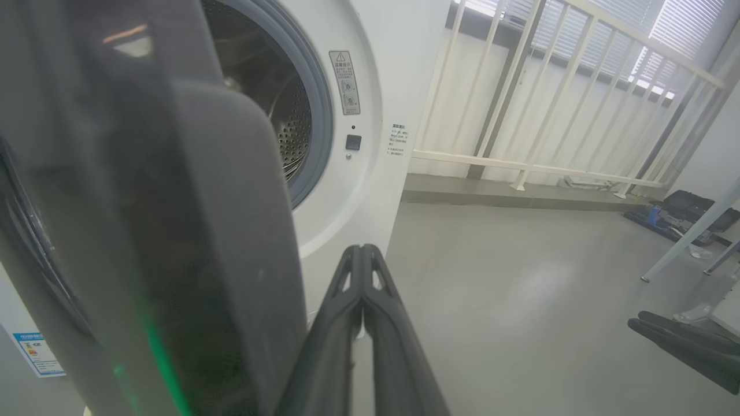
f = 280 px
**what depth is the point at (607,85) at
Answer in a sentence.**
It's roughly 1.36 m from the lens.

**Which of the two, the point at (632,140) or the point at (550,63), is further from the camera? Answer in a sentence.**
The point at (632,140) is further.

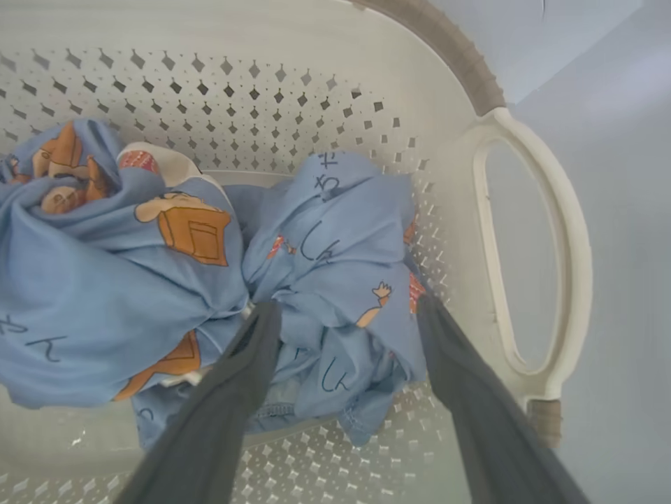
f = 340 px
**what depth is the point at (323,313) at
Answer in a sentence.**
It's roughly 0.15 m from the lens.

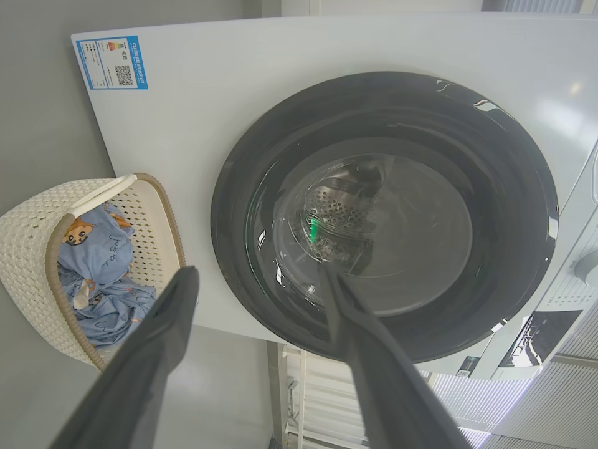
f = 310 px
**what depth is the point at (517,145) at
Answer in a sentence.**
It's roughly 0.36 m from the lens.

